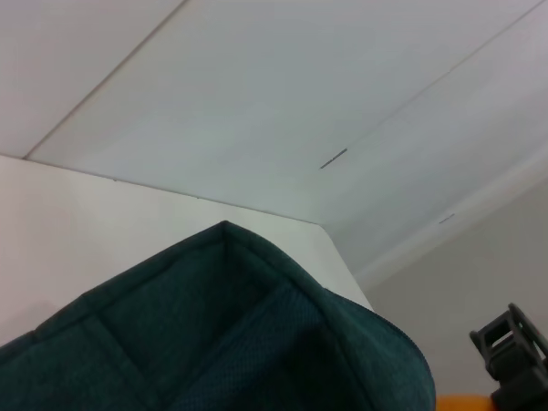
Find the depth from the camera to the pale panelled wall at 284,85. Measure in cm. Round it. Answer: That's 50 centimetres.
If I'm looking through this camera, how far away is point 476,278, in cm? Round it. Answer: The camera is 153 centimetres from point 476,278.
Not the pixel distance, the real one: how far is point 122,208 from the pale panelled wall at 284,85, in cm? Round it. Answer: Around 18 centimetres, point to point.
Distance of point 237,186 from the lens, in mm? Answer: The camera is 650 millimetres from point 237,186.
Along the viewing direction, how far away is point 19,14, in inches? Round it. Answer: Point 19,14 sits about 12 inches away.
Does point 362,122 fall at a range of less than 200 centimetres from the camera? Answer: yes
